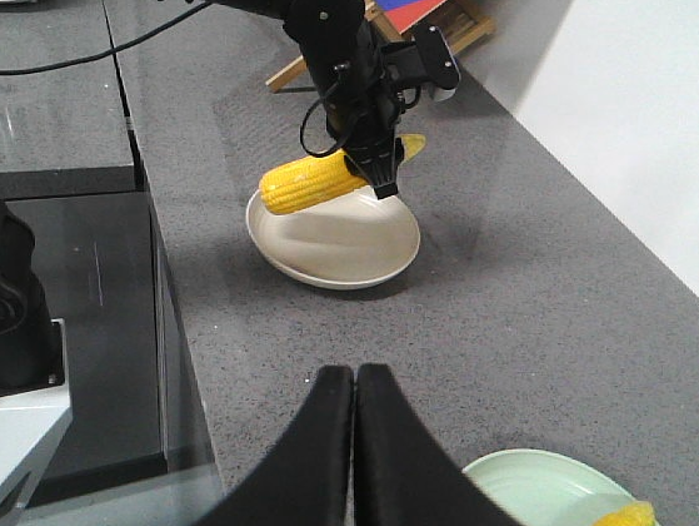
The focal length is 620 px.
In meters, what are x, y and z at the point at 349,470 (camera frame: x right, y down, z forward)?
(0.000, 0.031, 0.092)

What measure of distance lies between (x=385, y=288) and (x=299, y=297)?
0.10 metres

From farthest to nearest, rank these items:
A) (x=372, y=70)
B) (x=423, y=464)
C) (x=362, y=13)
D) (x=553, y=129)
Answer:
(x=553, y=129)
(x=372, y=70)
(x=362, y=13)
(x=423, y=464)

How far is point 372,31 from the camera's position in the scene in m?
0.45

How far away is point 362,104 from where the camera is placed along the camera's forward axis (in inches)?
19.61

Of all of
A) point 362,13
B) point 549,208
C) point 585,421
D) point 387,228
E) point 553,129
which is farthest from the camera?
point 553,129

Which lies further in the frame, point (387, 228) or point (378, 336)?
point (387, 228)

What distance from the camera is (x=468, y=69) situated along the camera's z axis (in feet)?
3.59

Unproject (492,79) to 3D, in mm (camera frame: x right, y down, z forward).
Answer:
(242, -311, 1046)

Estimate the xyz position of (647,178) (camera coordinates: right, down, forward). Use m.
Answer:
(0.380, -0.108, 0.788)

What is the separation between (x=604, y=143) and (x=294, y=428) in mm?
856

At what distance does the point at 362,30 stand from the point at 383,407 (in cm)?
38.9

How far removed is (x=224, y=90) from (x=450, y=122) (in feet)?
1.13

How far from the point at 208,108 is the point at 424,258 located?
1.246ft

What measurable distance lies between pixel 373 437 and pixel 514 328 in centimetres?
58.5

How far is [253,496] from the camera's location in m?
0.07

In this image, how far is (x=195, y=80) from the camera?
2.962 ft

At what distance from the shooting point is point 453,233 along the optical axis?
2.456ft

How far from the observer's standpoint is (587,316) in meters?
0.68

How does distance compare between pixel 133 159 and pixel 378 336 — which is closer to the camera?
pixel 378 336

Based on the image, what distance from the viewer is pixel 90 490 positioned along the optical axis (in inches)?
48.58

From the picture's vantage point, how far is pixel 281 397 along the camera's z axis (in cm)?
53.5

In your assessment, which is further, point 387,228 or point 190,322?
point 387,228
